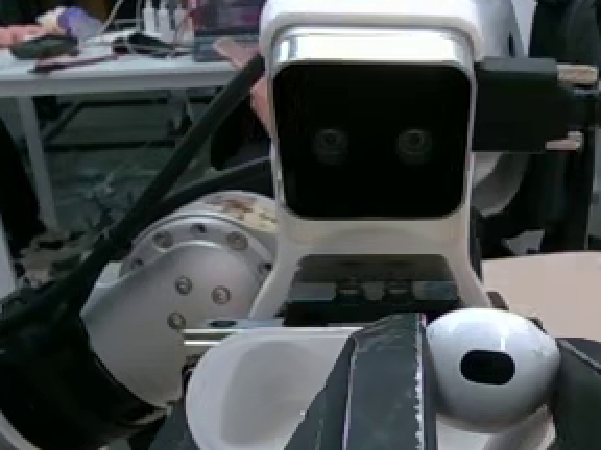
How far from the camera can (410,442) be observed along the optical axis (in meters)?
0.067

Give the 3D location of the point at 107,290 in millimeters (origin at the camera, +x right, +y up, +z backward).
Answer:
(-59, -21, -266)

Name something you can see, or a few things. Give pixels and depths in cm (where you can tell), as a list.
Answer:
- earbud (489,378): 9.3 cm
- white side table (7,86)

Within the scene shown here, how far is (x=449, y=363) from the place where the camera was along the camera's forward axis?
0.307ft

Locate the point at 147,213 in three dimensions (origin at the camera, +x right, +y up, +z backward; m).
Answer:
(-0.043, 0.003, -0.246)

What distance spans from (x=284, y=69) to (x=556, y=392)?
0.086 meters

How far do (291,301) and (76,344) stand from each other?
4.37 inches

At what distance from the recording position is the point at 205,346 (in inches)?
7.13

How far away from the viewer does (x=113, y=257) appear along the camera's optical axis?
10.08 inches

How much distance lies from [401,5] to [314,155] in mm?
35

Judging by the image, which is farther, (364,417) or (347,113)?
(347,113)

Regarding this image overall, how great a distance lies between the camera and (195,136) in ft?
0.712

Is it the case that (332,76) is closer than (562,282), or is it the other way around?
(332,76)

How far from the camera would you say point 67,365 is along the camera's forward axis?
27.5 cm

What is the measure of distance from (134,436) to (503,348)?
246 millimetres

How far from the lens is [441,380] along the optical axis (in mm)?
93

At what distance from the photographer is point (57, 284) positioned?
26.5 cm
